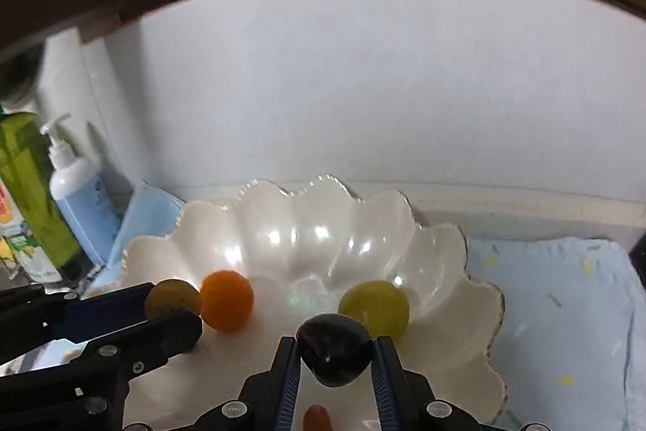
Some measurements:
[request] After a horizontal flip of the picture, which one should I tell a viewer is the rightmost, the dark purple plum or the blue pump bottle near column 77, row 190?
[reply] The blue pump bottle
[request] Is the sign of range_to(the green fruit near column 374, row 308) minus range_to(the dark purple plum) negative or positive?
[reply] Positive
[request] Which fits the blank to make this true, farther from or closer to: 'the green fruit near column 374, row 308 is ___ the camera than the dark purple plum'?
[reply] Farther from
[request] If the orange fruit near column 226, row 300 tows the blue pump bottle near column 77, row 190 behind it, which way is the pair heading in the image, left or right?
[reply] Right
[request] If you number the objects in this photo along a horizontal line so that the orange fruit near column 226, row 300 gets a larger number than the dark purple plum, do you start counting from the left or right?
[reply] Right
